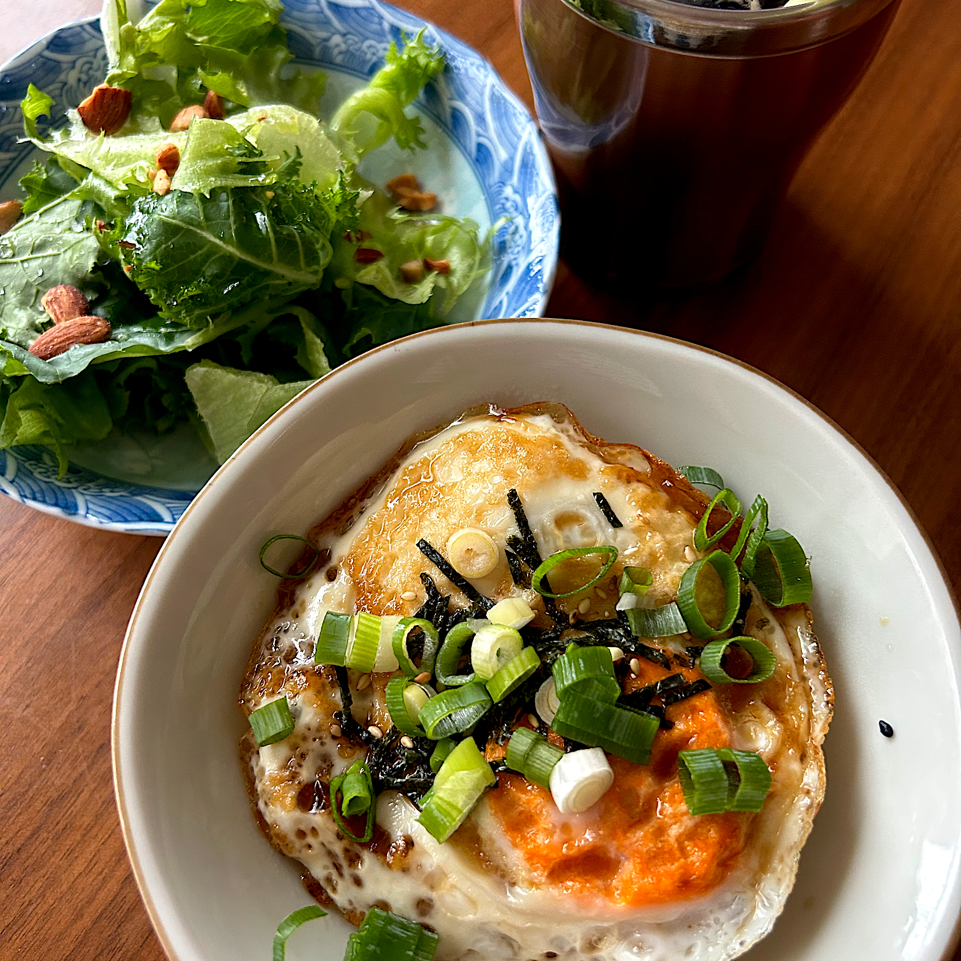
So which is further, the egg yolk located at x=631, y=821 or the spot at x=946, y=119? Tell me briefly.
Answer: Farther: the spot at x=946, y=119
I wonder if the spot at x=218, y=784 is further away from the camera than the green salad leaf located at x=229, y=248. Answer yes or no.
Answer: No.
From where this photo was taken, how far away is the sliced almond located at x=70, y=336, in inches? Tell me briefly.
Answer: Estimated at 13.6 in.
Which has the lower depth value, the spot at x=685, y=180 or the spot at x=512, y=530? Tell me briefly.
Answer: Should be the spot at x=512, y=530.
